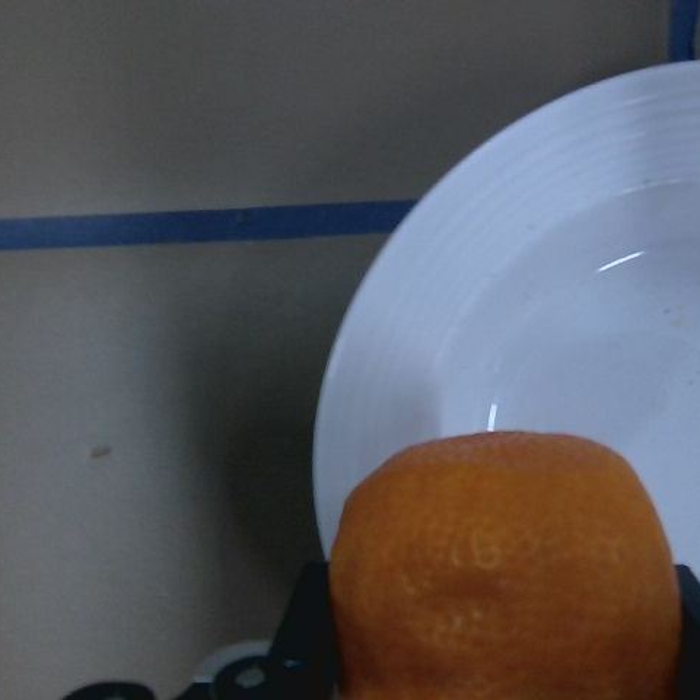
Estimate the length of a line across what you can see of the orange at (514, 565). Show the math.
Actual size ≈ 6.8 cm
Edges: (330, 565), (673, 565)
Size in the image = 673 − 330 = 343 px
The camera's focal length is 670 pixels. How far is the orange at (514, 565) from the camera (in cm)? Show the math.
Distance from the camera = focal length × actual size / size in the image = 670 × 6.8 / 343 = 13.3 cm
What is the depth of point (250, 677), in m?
0.107
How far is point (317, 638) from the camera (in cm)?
12.6
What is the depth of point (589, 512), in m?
0.130
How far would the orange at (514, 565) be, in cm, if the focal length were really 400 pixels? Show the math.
Distance from the camera = focal length × actual size / size in the image = 400 × 6.8 / 343 = 7.9 cm
